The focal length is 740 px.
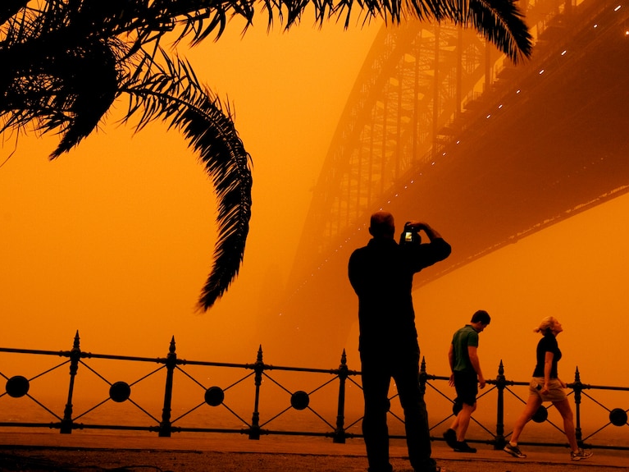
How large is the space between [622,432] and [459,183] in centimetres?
4094

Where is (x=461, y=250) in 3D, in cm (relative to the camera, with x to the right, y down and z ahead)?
(616, 62, 3105)

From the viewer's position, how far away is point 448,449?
27.6 ft

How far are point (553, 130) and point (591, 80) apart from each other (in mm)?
2110

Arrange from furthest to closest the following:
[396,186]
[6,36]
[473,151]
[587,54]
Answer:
[396,186]
[473,151]
[587,54]
[6,36]

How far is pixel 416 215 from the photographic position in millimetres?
29614

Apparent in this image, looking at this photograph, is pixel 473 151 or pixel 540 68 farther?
pixel 473 151

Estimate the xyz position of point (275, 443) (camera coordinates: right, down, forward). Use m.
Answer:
(-0.41, 2.15, 7.65)

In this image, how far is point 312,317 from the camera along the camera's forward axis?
1715 inches

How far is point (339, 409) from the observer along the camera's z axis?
820 cm

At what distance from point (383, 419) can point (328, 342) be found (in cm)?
4231

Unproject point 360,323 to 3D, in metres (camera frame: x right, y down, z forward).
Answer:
(0.28, 0.53, 4.51)

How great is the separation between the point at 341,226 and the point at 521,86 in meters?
57.4

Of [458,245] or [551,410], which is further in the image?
[551,410]

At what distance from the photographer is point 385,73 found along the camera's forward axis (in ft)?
171

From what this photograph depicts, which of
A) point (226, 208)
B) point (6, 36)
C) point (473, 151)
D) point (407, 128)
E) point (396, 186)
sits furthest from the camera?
point (407, 128)

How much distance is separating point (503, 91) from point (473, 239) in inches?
412

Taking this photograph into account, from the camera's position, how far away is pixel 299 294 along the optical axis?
42.3m

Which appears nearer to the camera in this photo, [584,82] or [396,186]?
[584,82]

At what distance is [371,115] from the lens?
2453 inches

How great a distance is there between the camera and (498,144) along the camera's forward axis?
74.9 feet

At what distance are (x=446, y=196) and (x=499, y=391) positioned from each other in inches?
703

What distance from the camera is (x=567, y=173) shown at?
24761 mm
